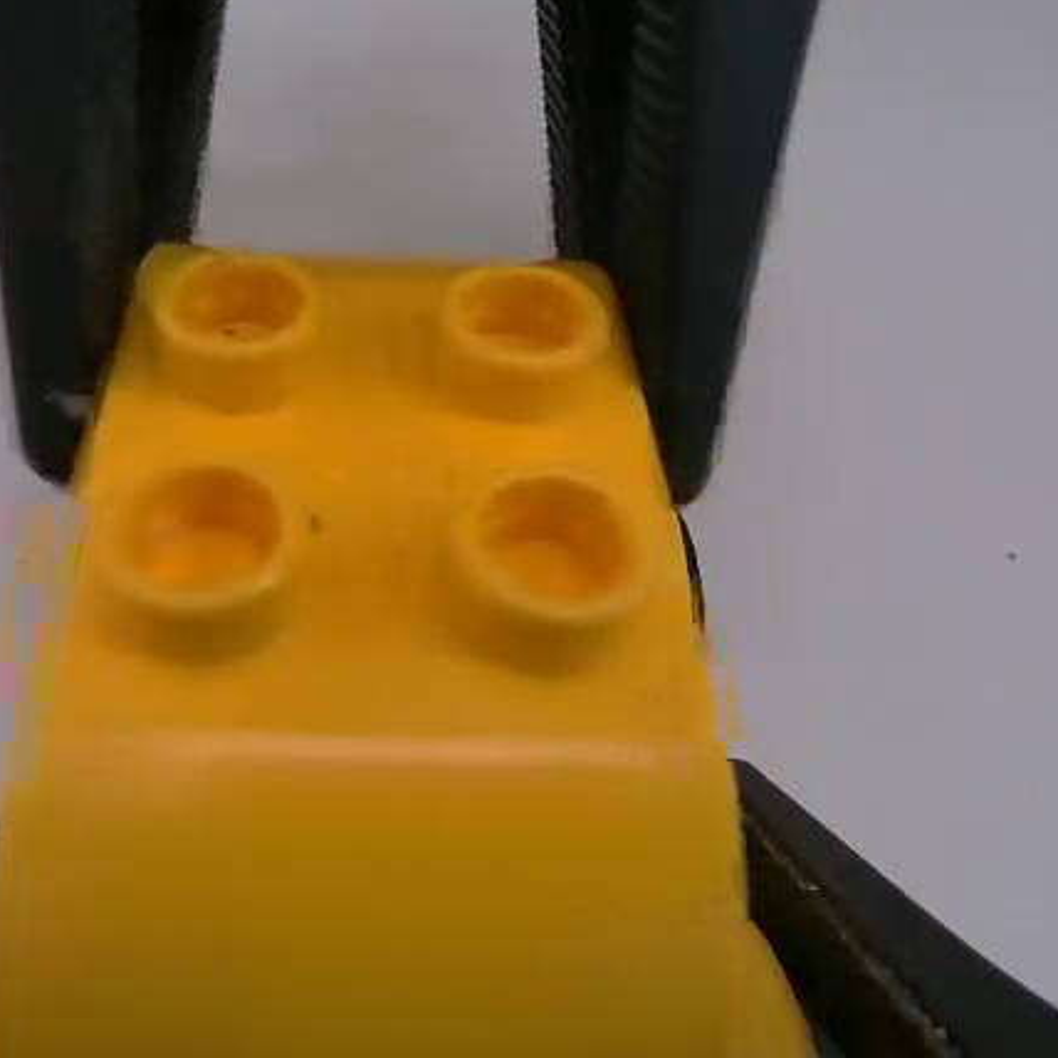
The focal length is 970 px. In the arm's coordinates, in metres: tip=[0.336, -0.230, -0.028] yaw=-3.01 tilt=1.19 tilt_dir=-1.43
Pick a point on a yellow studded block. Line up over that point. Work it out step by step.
Yellow studded block: at (372, 690)
Going straight down, the gripper lands at: (397, 824)
Offset right in the image: about 0.001 m
Offset up in the image: about -0.016 m, after correcting for the viewing angle (in raw pixels, the point is above the landing spot)
Image right, in the arm's axes = (cos(yaw), sin(yaw)) = (cos(-3.01), sin(-3.01)) = (-0.991, -0.131)
Image up, in the arm's axes = (-sin(yaw), cos(yaw)) = (0.131, -0.991)
Move = offset right * image right + offset up * image up = 0.001 * (-0.991, -0.131) + (-0.016) * (0.131, -0.991) = (-0.003, 0.016) m
Goal = tip + move = (0.336, -0.230) + (-0.003, 0.016) = (0.333, -0.214) m
Length of the move = sqrt((-0.003)^2 + 0.016^2) = 0.016 m
Already lined up (within 0.02 m)? 0.016 < 0.02, so yes
